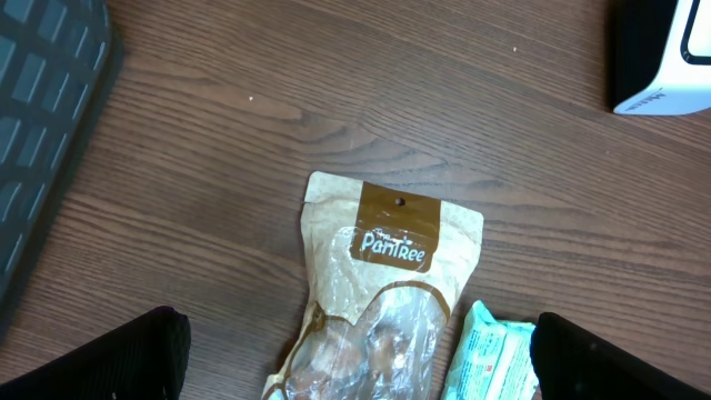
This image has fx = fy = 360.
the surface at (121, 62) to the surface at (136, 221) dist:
5.1 in
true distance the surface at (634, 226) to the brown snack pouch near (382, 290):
9.9 in
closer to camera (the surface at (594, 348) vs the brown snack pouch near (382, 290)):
the surface at (594, 348)
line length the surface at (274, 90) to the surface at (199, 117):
2.6 in
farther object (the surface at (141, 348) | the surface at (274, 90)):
the surface at (274, 90)
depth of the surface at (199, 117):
11.7 in
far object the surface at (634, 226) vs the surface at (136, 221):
the surface at (634, 226)
